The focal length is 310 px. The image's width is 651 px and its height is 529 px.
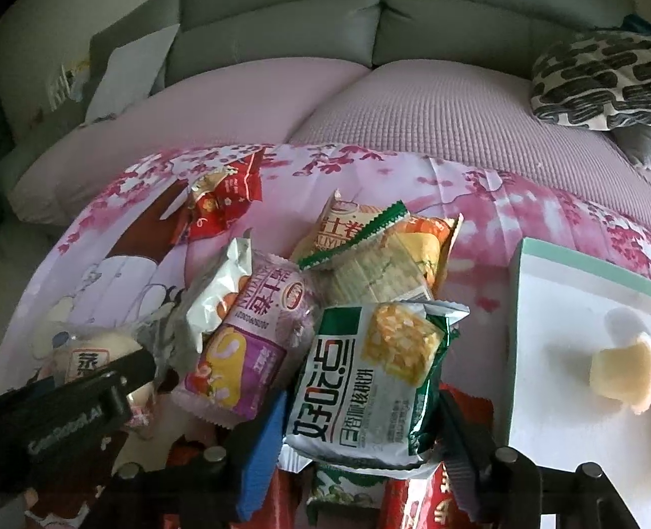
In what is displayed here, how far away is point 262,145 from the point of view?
0.357 m

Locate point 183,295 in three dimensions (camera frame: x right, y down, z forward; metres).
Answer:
(-0.102, 0.019, 0.205)

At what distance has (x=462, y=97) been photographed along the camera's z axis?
392 millimetres

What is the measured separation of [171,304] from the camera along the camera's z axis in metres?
0.201

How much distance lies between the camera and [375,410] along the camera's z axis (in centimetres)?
9.3

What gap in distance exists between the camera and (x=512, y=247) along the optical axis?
20.1 cm

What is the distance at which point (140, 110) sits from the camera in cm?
69.2

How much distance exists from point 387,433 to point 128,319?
202mm

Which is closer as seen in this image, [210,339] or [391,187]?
[210,339]

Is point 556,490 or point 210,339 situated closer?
point 556,490

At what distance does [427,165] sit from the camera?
0.278m

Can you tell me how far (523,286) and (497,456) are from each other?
0.149 metres

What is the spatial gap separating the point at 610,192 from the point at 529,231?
0.621ft

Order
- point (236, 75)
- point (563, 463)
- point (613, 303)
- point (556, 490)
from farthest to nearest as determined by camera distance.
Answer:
1. point (236, 75)
2. point (613, 303)
3. point (563, 463)
4. point (556, 490)

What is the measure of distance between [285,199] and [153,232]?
0.124m

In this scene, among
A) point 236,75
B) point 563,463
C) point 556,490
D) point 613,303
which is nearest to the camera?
point 556,490

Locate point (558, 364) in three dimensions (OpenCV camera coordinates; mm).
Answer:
(138, 55, 137)

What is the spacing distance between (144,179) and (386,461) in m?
0.398

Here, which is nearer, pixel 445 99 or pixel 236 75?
pixel 445 99

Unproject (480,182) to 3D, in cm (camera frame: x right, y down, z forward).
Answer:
(14.0, -8.1, 25.4)

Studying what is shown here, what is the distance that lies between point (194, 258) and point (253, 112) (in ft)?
1.211

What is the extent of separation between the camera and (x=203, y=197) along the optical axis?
0.223 meters

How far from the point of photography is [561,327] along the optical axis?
0.152 m
